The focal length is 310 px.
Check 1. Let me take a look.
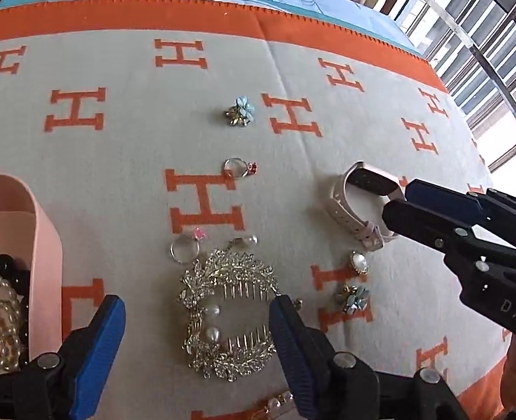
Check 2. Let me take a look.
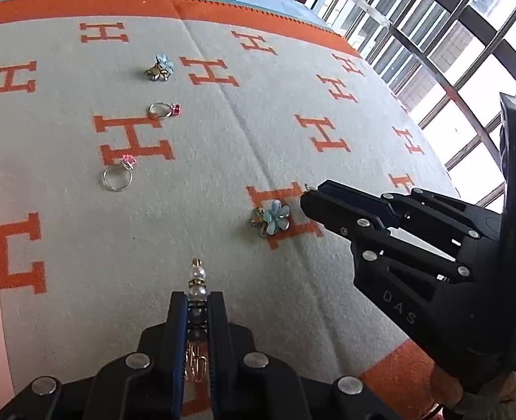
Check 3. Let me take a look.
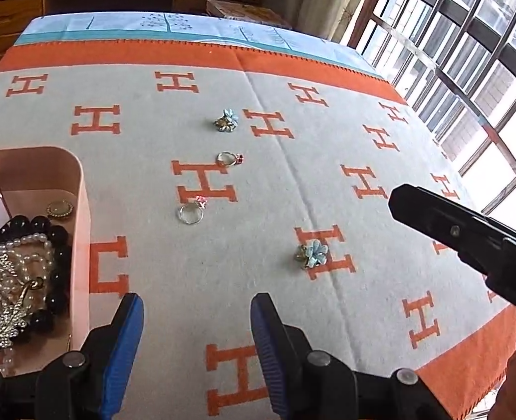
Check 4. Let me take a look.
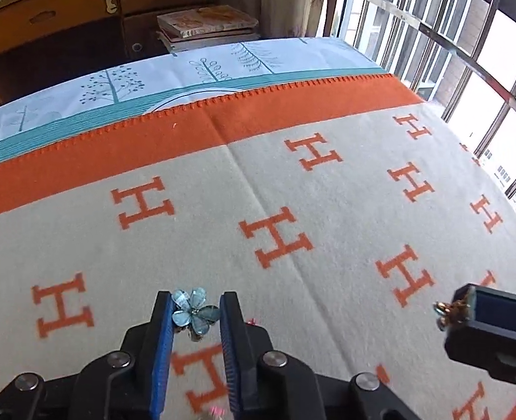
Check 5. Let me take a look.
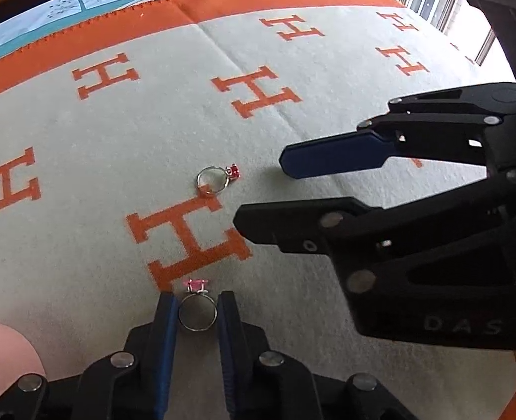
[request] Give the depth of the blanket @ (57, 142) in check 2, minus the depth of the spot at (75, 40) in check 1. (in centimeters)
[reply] -6.2 cm
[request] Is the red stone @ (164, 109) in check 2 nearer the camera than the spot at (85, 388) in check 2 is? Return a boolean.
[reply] false
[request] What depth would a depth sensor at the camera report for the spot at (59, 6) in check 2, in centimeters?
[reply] ~23.3 cm
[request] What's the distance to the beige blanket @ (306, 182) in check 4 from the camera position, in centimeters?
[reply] ~28.0 cm
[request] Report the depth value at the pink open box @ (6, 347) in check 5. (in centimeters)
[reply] ~7.9 cm
